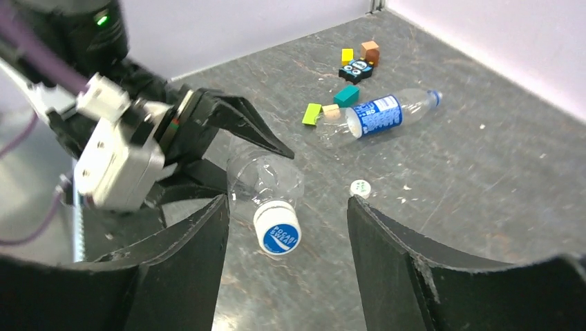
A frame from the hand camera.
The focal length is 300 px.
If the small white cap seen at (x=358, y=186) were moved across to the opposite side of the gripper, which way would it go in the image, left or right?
Left
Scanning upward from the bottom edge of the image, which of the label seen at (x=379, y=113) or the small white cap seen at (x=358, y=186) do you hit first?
The small white cap
